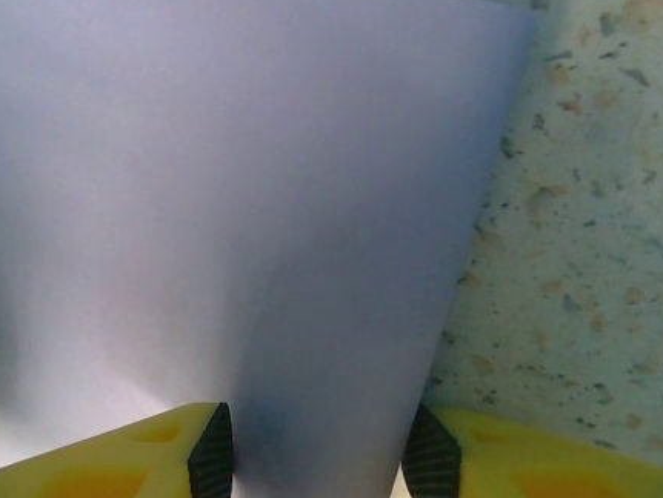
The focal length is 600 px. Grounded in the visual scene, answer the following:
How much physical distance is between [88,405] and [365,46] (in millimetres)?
81

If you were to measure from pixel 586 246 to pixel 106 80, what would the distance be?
7.2 cm

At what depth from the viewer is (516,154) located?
7.8cm

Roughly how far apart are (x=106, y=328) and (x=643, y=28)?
0.091m

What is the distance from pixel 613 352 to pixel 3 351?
4.11 inches

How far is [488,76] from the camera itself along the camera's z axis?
2.89 inches

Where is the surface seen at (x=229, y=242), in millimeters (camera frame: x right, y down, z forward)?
(-15, -1, 91)

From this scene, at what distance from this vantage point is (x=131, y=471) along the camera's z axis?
71 mm

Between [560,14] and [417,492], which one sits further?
[417,492]

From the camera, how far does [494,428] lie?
81 mm

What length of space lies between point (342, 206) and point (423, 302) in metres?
0.017

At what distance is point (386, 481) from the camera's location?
0.095 m

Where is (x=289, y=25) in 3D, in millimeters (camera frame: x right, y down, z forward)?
(-5, -30, 78)

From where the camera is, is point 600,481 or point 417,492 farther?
point 417,492

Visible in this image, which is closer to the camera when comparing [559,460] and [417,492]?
[559,460]

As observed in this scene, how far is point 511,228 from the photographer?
8.1 cm

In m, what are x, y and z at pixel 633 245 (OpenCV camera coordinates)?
(0.038, -0.001, 0.078)

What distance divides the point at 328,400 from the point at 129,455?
31mm

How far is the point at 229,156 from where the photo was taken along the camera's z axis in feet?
0.284

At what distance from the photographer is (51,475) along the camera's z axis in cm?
6.9

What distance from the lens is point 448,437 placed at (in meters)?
0.078
